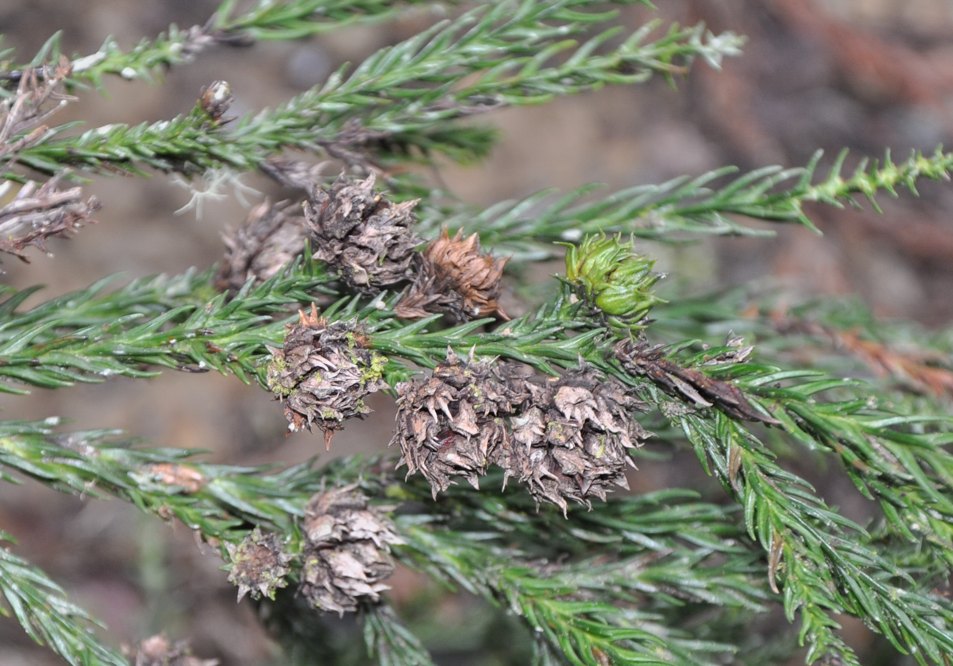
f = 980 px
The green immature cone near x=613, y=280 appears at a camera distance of six inches.
